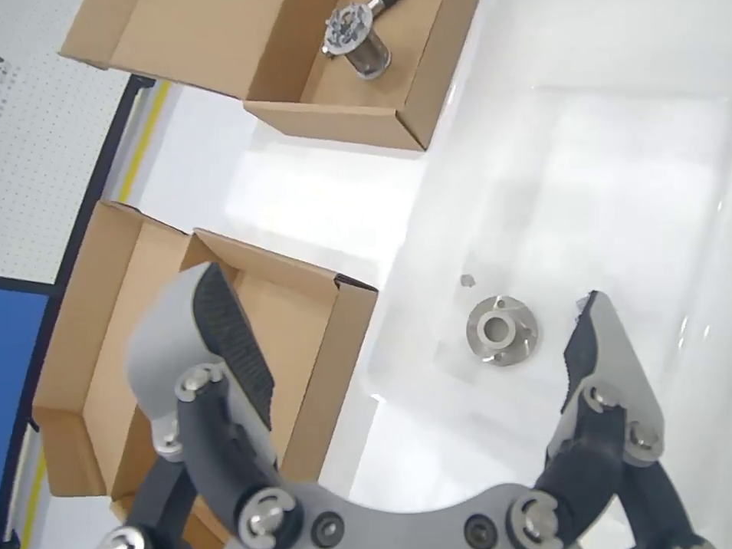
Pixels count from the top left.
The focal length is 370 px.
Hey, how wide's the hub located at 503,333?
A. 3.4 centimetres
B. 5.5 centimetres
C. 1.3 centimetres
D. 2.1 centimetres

B

